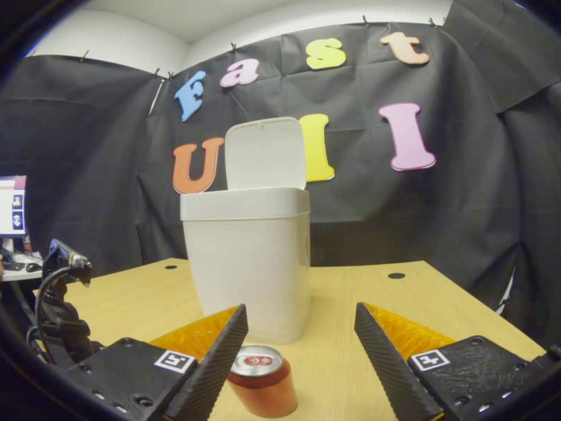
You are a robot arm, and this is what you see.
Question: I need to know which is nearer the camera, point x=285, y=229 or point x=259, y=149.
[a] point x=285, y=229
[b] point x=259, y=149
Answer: [a] point x=285, y=229

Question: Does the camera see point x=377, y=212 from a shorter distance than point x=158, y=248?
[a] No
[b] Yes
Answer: [b] Yes

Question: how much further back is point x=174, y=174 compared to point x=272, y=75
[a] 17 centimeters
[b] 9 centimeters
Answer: [a] 17 centimeters

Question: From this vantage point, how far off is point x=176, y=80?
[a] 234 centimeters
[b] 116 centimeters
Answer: [b] 116 centimeters

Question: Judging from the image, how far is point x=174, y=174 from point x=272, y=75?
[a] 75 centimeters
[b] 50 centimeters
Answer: [a] 75 centimeters

